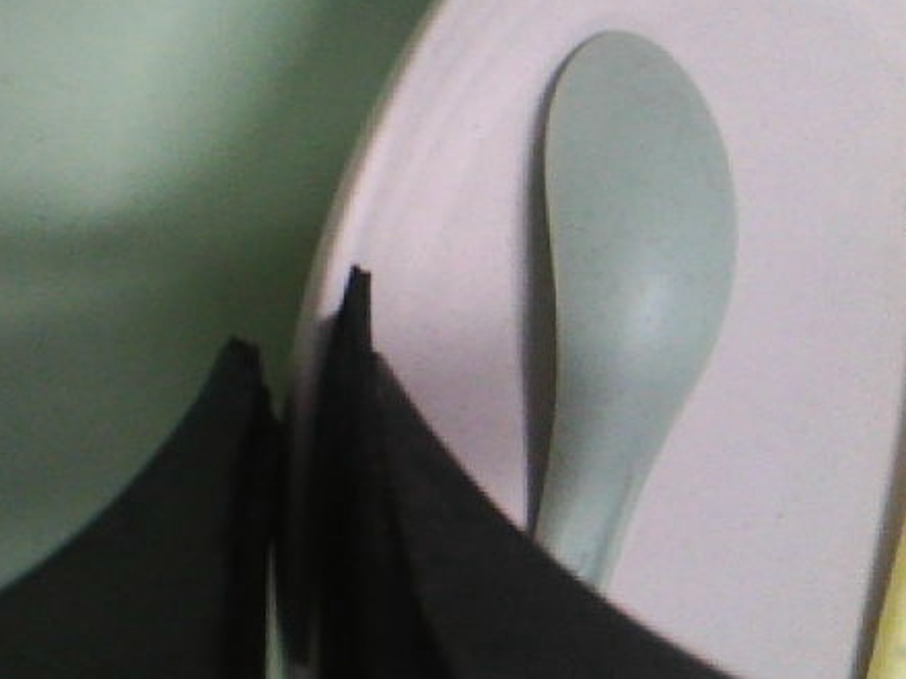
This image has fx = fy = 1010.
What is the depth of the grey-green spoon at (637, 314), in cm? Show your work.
Actual span ≈ 8.1 cm
Opposite edges: (632, 506), (645, 39)
Span in the image = √((645 − 632)² + (506 − 39)²) = 467 px
Depth = focal length × actual span ÷ span in the image = 1010 × 8.1 ÷ 467 = 17.5 cm
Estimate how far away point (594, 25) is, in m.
0.168
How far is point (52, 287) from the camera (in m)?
0.143
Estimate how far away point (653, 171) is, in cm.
17.0
